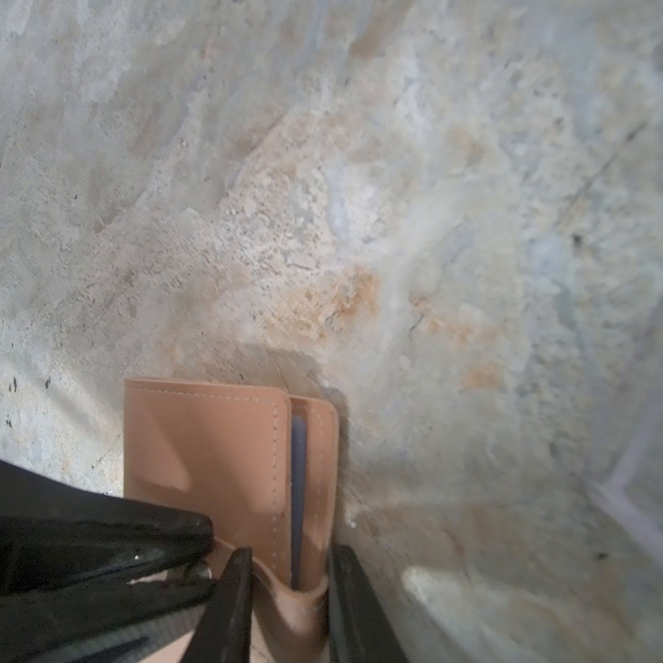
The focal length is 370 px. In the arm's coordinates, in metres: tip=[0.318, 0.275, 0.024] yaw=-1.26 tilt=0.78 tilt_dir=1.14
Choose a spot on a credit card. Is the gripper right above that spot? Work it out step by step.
Credit card: at (299, 488)
Where the gripper would land: (308, 555)
Offset right in the image: about -0.005 m
Offset up in the image: about 0.015 m
Image right, in the arm's axes = (cos(yaw), sin(yaw)) = (cos(-1.26), sin(-1.26)) = (0.306, -0.952)
Image up, in the arm's axes = (-sin(yaw), cos(yaw)) = (0.952, 0.306)
Move = offset right * image right + offset up * image up = -0.005 * (0.306, -0.952) + 0.015 * (0.952, 0.306) = (0.013, 0.009) m
New position = tip + move = (0.318, 0.275) + (0.013, 0.009) = (0.331, 0.284) m
Length of the move = sqrt(0.013^2 + 0.009^2) = 0.016 m
Lined up (within 0.02 m)? 0.016 < 0.02, so yes
